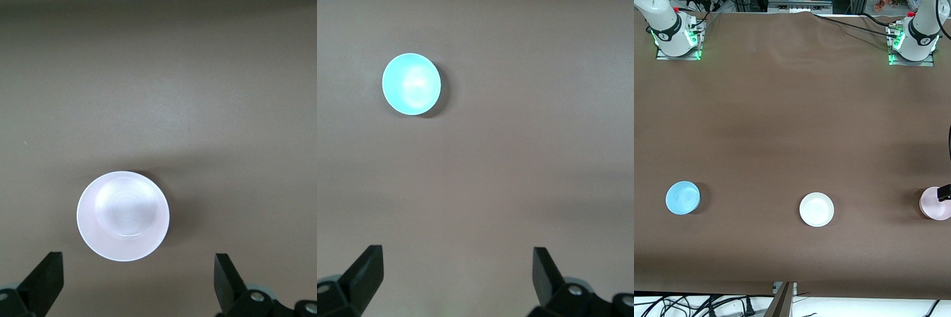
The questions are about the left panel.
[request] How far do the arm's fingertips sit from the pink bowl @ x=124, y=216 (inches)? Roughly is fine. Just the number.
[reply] 8
